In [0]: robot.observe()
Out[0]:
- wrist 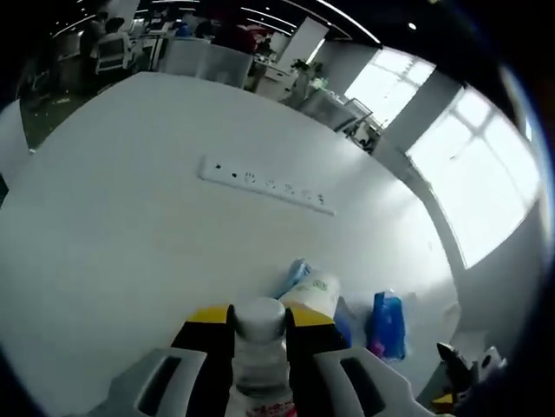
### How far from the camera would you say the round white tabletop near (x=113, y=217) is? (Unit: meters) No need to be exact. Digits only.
0.19

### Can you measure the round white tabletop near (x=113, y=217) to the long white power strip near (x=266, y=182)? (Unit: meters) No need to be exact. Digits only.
0.26

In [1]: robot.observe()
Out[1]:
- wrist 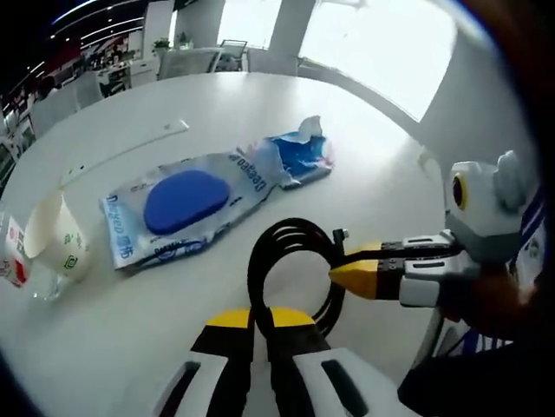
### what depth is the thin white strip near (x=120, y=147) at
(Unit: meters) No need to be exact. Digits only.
0.26

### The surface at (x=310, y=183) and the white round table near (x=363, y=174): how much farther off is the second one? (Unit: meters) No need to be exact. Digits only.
0.05

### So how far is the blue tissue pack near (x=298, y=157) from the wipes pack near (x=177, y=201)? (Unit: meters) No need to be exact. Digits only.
0.19

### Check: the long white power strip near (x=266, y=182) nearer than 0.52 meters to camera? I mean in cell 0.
Yep.

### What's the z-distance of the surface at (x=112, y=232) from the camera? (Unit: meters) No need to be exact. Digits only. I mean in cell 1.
0.15

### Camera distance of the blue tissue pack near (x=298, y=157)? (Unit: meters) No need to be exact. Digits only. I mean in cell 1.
0.28

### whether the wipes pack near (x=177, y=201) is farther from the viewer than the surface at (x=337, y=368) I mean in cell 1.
Yep.

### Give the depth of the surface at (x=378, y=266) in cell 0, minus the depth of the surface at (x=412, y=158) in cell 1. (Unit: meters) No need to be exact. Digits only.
-0.14

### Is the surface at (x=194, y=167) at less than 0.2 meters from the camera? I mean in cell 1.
Nope.

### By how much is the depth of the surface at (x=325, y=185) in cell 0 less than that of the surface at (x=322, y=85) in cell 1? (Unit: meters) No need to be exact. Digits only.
0.35

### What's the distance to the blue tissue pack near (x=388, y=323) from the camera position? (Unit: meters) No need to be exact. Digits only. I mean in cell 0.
0.22

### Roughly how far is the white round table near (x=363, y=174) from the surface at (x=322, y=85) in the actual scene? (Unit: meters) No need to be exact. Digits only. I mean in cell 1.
0.76

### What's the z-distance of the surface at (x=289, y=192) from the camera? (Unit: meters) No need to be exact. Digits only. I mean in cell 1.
0.26

